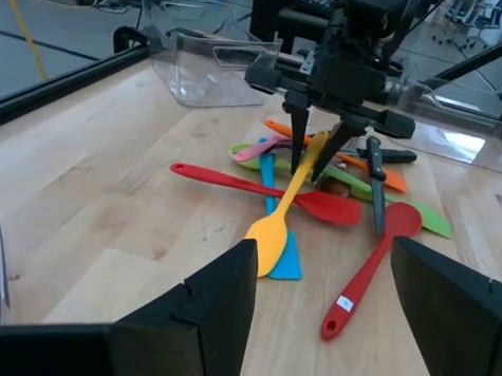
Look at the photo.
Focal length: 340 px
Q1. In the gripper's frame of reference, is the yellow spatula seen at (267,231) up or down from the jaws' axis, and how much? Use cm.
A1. down by 9.3 centimetres

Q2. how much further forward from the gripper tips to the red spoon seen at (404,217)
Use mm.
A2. 251 millimetres

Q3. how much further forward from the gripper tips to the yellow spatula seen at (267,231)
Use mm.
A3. 194 millimetres

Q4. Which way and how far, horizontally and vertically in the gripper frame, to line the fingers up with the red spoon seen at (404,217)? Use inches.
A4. right by 4.5 inches and down by 4.1 inches

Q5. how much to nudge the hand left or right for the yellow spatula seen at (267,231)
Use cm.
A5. left by 3.2 centimetres

